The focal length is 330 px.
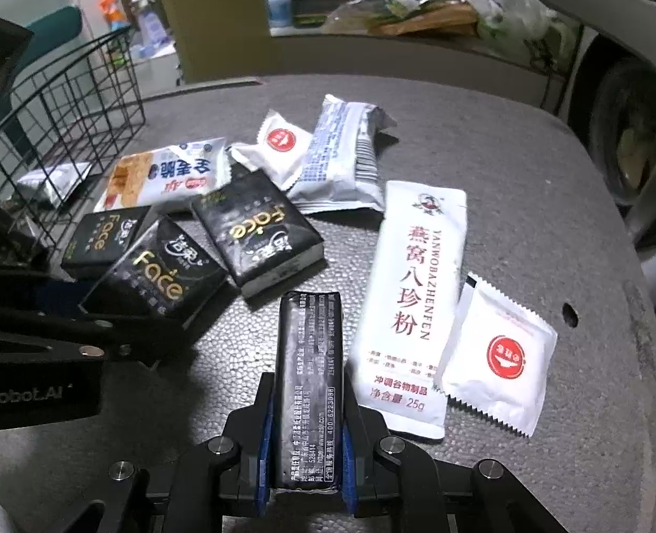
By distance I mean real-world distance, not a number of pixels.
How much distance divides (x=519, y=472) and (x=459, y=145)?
237 millimetres

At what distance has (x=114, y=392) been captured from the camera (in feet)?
0.46

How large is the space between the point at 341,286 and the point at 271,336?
1.77 inches

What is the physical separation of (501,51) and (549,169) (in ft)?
2.26

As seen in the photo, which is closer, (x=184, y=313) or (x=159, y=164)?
(x=184, y=313)

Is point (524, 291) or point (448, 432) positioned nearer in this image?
point (448, 432)

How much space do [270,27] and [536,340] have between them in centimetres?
98.4

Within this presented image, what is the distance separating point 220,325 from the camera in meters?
0.16

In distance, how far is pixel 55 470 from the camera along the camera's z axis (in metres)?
0.11

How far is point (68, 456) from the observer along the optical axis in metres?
0.12

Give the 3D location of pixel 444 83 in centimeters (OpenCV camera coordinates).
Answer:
(31.5, -49.1, 73.7)

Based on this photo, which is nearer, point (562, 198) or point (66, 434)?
point (66, 434)

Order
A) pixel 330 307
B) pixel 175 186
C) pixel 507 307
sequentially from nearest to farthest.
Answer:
1. pixel 330 307
2. pixel 507 307
3. pixel 175 186

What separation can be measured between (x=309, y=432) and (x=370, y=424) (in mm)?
18

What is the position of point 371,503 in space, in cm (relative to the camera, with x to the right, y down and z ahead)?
(1.1, 5.3, 6.0)

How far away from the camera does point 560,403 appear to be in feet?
0.42

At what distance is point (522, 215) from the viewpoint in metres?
0.20

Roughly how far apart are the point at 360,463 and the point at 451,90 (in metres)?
0.36

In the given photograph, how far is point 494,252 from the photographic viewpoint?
184 millimetres

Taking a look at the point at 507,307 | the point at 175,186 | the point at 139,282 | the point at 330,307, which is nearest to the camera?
the point at 330,307

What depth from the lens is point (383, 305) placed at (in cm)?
15.2

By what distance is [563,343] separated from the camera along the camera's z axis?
148mm

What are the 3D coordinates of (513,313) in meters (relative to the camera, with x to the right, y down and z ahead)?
(0.102, 0.023, 0.157)
